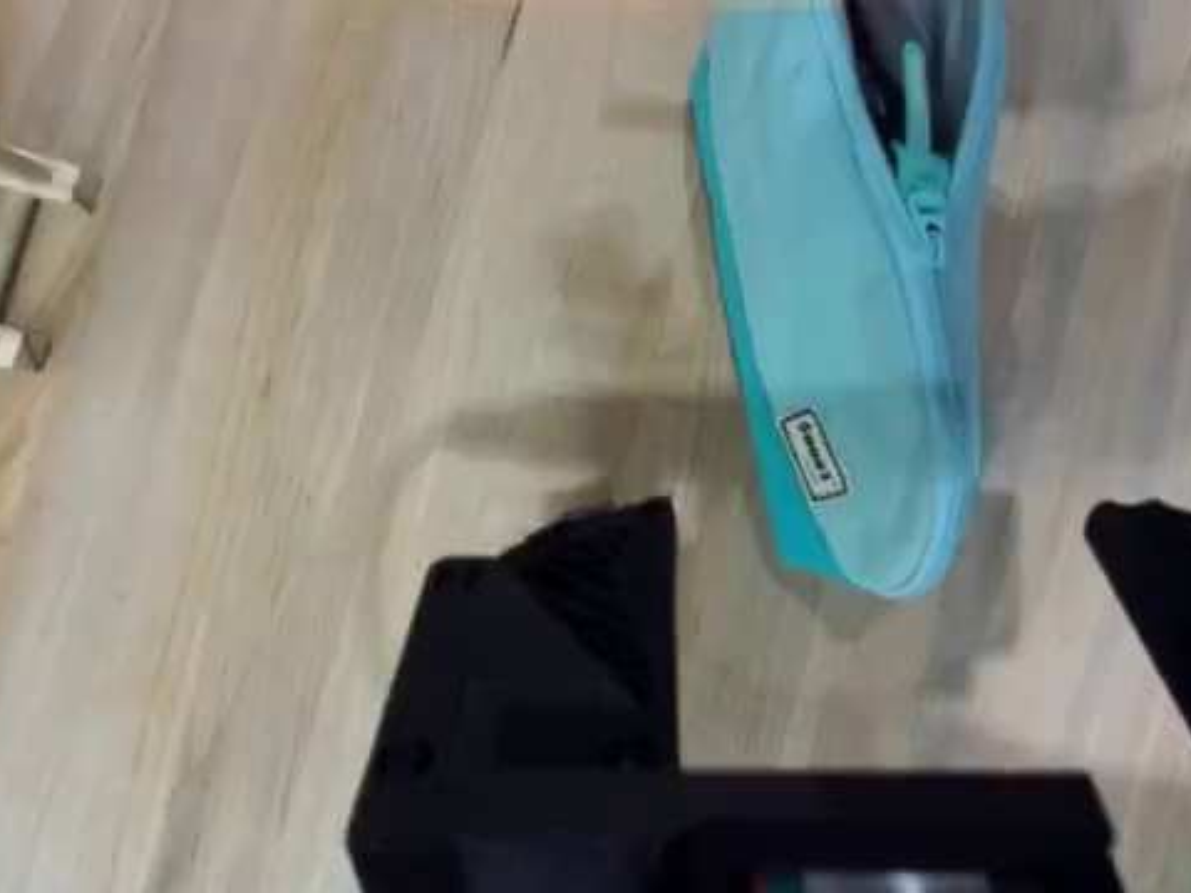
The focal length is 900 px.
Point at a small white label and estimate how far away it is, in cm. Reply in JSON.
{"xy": [812, 455], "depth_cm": 31.8}
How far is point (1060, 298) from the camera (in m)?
0.37
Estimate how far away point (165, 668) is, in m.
0.36
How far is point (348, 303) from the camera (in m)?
0.36
